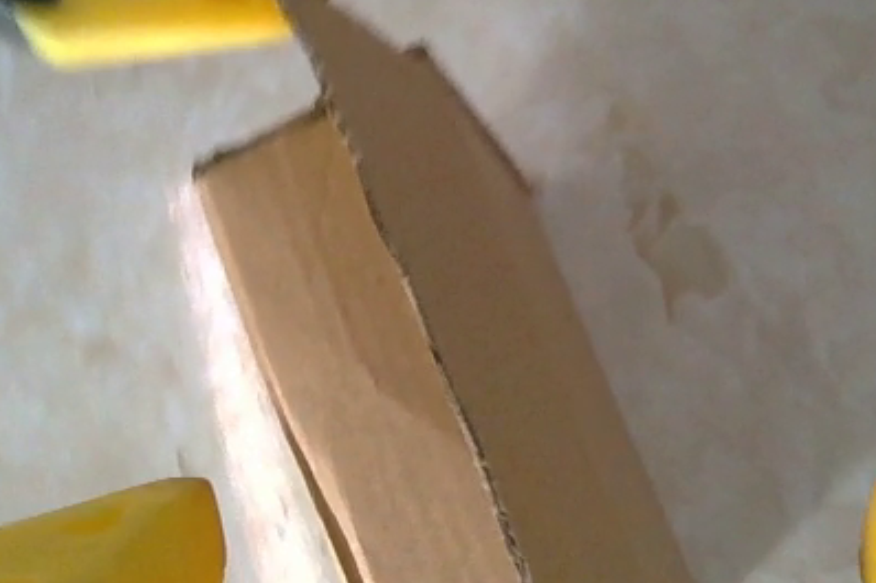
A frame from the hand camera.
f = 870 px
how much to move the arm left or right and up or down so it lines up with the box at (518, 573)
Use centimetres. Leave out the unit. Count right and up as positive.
[-0.4, -3.8]
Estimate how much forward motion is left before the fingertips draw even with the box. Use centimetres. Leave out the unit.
2.6
